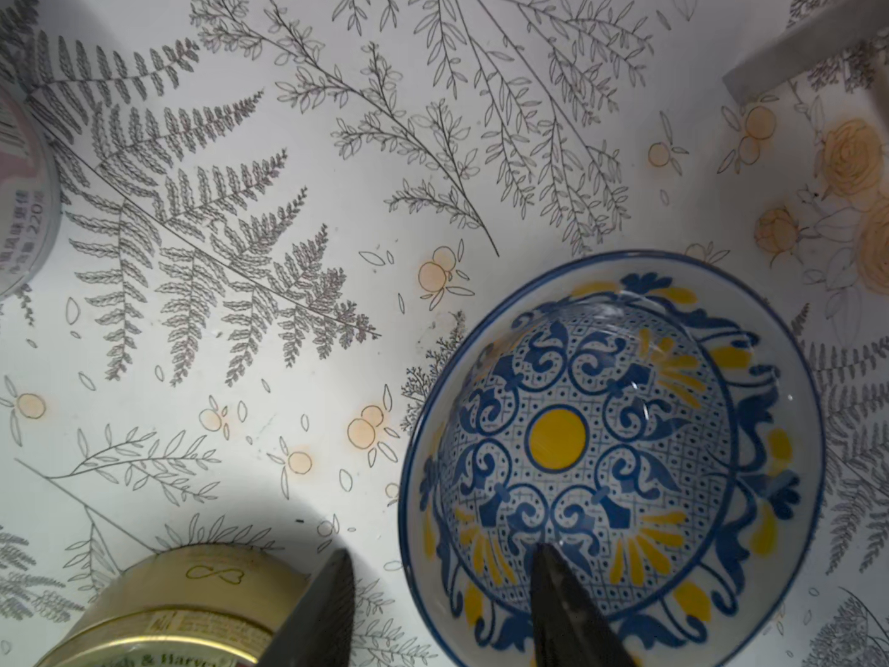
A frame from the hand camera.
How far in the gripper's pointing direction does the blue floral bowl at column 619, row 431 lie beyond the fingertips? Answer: 2.5 inches
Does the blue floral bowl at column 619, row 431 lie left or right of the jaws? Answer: right
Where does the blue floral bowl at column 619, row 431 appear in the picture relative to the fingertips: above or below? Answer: above
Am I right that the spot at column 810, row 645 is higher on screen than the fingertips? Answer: no
